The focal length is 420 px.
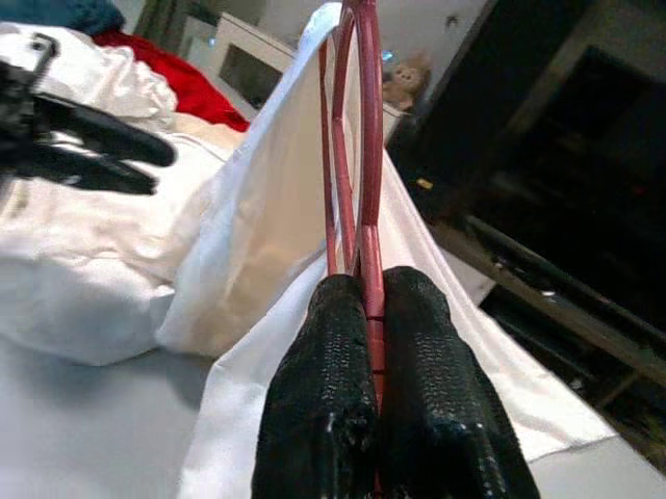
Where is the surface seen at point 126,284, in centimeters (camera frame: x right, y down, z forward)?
(-16.3, 3.0, 33.1)

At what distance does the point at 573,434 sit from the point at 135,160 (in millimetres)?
561

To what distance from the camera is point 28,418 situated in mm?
246

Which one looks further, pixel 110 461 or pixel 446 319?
pixel 110 461

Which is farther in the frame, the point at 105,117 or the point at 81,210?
the point at 81,210

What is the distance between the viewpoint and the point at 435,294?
0.08 metres

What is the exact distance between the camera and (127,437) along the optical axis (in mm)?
255

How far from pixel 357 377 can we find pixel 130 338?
29.6 cm

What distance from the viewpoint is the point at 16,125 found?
22.7 centimetres

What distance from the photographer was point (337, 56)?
14.1 centimetres

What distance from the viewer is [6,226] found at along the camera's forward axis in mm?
312

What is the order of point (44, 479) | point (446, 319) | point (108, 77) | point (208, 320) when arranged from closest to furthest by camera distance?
point (446, 319), point (44, 479), point (208, 320), point (108, 77)

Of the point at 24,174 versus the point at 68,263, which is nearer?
the point at 24,174

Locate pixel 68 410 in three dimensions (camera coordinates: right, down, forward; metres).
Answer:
(-0.162, 0.101, 0.257)

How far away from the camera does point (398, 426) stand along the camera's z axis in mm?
60

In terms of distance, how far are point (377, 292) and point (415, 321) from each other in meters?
0.01

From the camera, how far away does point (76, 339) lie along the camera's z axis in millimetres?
291

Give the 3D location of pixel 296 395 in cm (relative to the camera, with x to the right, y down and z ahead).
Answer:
(-0.5, 2.1, 6.0)

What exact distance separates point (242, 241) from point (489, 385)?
198 millimetres

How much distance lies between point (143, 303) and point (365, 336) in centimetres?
30.3

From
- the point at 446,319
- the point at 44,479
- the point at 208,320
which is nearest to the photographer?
the point at 446,319

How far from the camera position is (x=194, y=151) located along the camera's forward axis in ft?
2.06

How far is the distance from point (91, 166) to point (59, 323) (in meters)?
0.13
